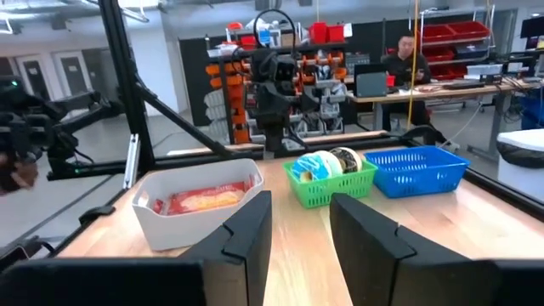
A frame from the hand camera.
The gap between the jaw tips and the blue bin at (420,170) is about 43.0cm.
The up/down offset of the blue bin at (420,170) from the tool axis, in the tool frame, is 13.3cm down.
